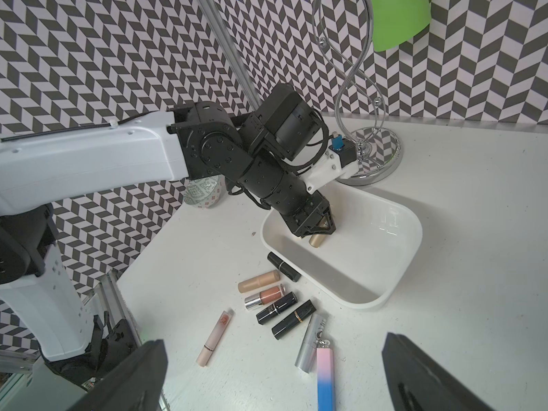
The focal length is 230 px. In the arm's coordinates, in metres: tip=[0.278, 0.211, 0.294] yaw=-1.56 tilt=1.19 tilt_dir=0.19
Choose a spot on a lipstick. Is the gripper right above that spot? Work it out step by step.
Lipstick: pixel (316, 241)
Going straight down, the gripper lands at: (351, 394)
Error right in the image ≈ -0.009 m
Error up in the image ≈ 0.212 m
Image right, in the arm's axes = (cos(yaw), sin(yaw)) = (cos(-1.56), sin(-1.56)) = (0.011, -1.000)
Image up, in the arm's axes = (-sin(yaw), cos(yaw)) = (1.000, 0.011)
Move = error right · image right + error up · image up = -0.009 · (0.011, -1.000) + 0.212 · (1.000, 0.011) = (0.212, 0.011) m
Goal = tip + move = (0.278, 0.211) + (0.212, 0.011) = (0.490, 0.222) m
Length of the move = √(0.212² + 0.011²) = 0.212 m
Lined up (within 0.02 m)? 0.212 ≥ 0.02, so no
